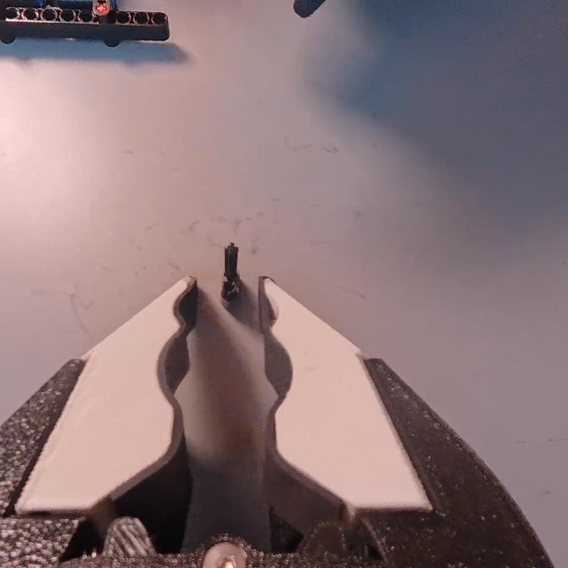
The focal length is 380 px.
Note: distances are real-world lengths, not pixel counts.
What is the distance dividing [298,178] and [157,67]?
3.37 inches

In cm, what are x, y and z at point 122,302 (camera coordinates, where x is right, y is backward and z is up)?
(-6.5, -14.5, -0.9)

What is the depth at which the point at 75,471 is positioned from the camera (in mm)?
61

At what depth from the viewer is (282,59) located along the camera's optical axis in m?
0.197

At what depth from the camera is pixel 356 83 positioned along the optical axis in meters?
0.199

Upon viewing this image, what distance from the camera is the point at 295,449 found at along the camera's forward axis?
0.071 meters

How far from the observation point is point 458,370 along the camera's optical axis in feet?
0.523

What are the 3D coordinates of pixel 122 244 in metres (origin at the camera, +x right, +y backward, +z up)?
(-0.068, -0.153, 0.015)

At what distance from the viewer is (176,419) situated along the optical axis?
0.074 metres

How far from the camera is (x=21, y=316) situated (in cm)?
13.6

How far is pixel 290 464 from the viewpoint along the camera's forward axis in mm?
68

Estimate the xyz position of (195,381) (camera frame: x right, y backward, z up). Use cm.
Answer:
(-3.5, -14.0, -3.8)

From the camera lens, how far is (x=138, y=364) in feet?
0.289

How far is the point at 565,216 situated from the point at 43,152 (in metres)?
0.232
